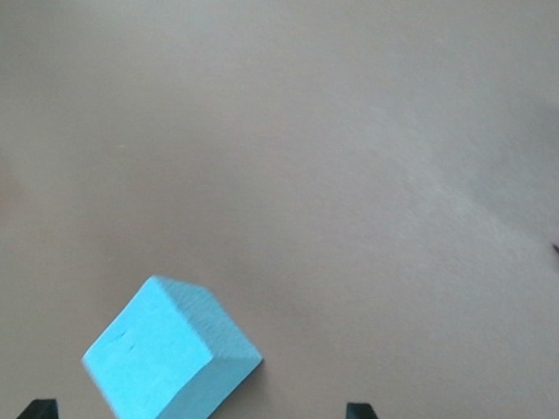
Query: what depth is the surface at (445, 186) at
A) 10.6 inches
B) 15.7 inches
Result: A
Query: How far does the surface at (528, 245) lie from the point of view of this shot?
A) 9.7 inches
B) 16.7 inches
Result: A
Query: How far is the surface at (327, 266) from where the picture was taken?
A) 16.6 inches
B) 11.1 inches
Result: B
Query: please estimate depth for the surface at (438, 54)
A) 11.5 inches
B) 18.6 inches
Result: A
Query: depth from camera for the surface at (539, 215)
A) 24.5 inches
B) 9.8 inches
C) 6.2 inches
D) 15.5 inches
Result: B
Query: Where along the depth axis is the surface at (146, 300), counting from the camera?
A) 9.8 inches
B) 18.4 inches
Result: A
